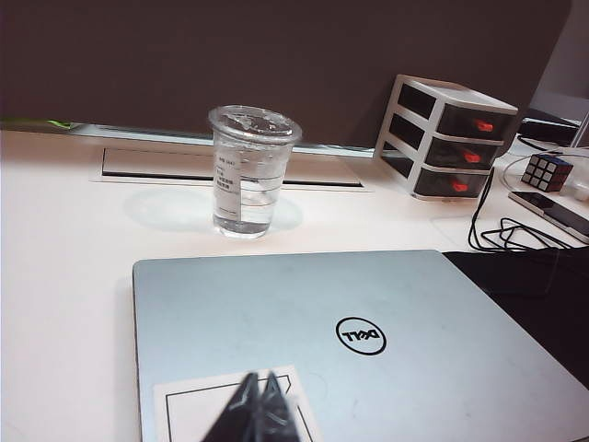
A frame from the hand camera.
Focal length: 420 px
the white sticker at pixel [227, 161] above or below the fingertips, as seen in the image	above
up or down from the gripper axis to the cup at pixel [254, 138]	down
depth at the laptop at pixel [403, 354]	31.5 cm
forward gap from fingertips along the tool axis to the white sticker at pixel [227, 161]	31.9 cm
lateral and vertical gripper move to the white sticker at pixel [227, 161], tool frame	6.7 cm left / 6.6 cm down
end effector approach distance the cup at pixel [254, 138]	31.3 cm
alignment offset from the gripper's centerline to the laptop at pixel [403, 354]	8.4 cm right / 16.0 cm down
